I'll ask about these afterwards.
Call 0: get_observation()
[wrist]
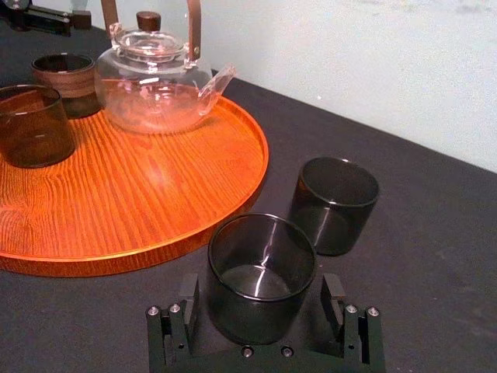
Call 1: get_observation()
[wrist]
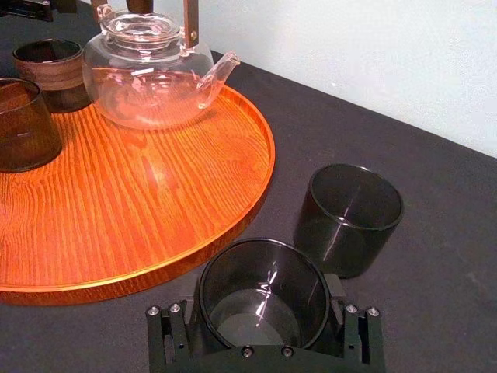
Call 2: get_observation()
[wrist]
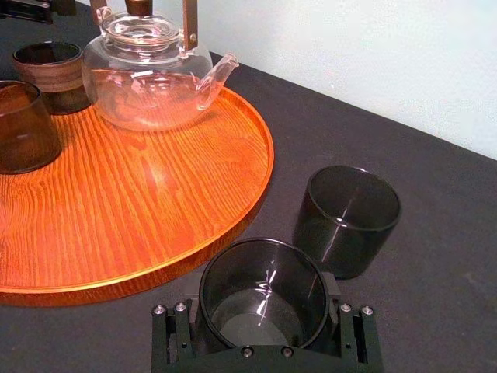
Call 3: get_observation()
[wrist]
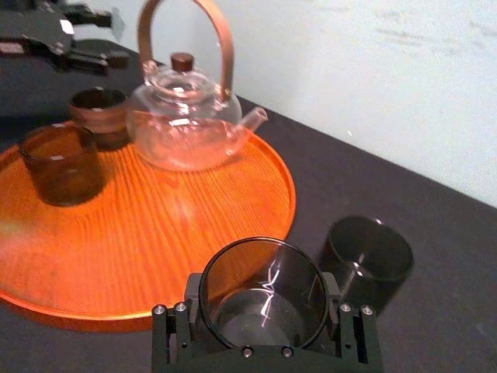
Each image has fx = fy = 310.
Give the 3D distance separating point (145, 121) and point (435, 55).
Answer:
about 0.354 m
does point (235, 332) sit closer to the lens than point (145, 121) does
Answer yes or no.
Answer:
yes
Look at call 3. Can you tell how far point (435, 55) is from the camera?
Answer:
about 0.366 m
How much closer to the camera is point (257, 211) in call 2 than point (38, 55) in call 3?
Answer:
0.062 m
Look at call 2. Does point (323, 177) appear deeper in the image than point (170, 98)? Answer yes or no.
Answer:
no
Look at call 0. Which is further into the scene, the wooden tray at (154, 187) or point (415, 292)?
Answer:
the wooden tray at (154, 187)
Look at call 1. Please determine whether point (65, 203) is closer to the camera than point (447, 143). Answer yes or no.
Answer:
yes
